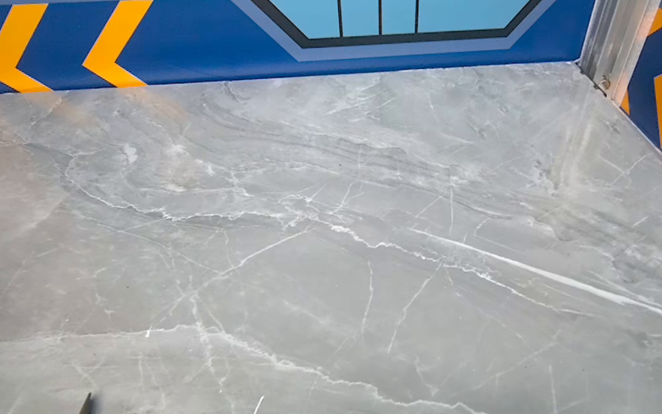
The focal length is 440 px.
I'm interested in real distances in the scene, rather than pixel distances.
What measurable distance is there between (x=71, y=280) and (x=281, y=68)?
271 millimetres

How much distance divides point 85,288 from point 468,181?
0.231 m

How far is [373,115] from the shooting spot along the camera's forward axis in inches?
14.22

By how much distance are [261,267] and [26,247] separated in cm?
13.7

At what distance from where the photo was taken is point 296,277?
247mm

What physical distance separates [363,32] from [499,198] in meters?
0.231

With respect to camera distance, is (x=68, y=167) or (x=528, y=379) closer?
(x=528, y=379)

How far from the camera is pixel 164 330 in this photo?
0.753 feet

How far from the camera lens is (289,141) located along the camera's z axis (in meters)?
0.343

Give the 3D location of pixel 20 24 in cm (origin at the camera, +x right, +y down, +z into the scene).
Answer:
(-25.5, -14.0, 43.1)

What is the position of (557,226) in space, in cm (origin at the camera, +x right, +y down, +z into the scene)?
(14.0, 1.1, 25.4)

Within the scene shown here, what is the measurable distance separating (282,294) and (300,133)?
0.480ft

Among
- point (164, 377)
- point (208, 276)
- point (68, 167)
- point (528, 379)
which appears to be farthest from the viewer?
point (68, 167)

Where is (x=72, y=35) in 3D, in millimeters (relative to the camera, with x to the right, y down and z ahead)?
(-218, -136, 437)

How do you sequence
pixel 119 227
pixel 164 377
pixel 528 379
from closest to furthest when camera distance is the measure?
pixel 528 379, pixel 164 377, pixel 119 227

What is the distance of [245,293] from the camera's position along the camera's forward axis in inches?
9.53

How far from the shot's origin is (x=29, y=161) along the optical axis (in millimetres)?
348

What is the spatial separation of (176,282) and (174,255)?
0.78 inches

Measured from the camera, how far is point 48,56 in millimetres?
447

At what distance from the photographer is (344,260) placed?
25.2 cm

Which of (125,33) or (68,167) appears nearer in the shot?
(68,167)

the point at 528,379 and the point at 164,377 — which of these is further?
the point at 164,377

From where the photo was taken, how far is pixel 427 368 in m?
0.198
